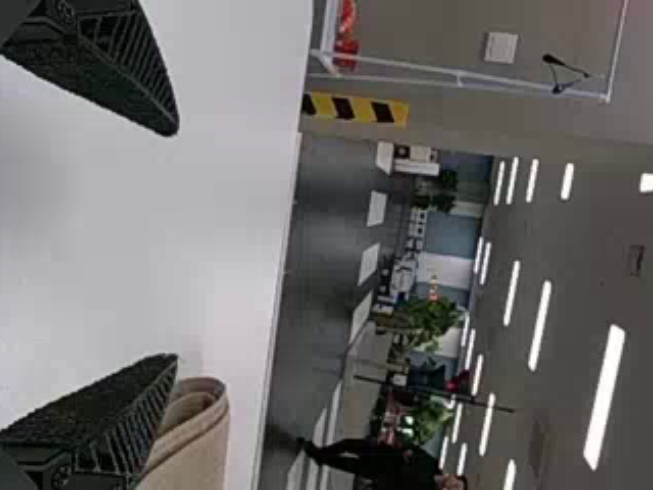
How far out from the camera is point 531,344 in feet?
20.674

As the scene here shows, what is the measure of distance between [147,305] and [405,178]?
1025.5cm

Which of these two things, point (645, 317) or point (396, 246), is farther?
point (396, 246)

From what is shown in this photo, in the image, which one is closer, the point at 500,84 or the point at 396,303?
the point at 500,84

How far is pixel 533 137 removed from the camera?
6.367 feet

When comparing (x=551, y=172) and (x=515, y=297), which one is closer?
(x=551, y=172)

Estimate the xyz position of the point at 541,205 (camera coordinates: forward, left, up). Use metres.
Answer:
(6.998, -3.522, 0.651)

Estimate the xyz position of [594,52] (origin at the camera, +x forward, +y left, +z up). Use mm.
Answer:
(1774, -1129, 813)

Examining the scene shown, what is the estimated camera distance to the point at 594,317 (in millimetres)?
4203

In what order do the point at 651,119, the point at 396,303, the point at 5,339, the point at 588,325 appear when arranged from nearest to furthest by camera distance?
the point at 5,339, the point at 651,119, the point at 588,325, the point at 396,303

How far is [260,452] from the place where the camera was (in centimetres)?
338.8

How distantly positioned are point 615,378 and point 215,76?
4232 millimetres

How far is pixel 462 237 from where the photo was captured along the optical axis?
10.170 meters

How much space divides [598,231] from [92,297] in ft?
16.975

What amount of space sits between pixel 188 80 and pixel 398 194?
387.48 inches

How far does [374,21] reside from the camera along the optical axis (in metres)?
1.994

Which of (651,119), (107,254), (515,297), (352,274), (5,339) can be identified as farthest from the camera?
(515,297)

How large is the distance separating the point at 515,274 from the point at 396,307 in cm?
248.4

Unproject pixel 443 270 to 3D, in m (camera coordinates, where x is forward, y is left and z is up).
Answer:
(10.309, -2.783, -0.602)

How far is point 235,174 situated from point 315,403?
4926 mm

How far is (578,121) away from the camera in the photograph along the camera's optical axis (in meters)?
1.814

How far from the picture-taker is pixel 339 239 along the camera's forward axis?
4953mm

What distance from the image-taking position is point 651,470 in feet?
9.290
